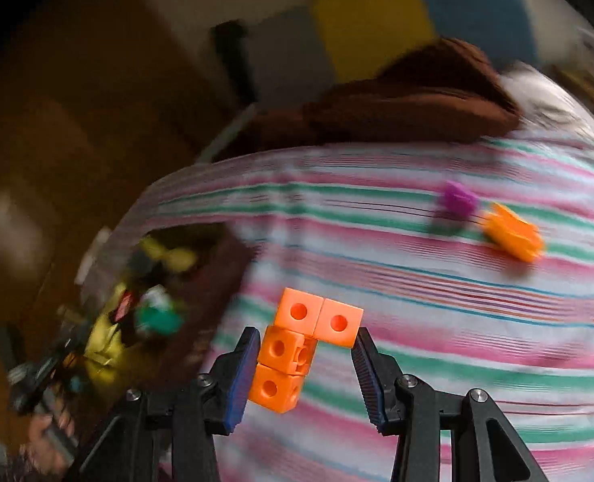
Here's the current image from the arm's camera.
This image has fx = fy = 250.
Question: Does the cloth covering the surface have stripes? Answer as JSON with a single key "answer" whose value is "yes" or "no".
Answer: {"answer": "yes"}

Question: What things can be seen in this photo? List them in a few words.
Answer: Orange blocks, black gripper jaws, purple object, another orange object, striped cloth, box of colourful items, brown fabric, a hand

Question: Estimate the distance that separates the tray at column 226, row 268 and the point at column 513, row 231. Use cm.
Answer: about 29.1 centimeters

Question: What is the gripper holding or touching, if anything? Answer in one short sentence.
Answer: The gripper is holding a piece made of joined orange blocks.

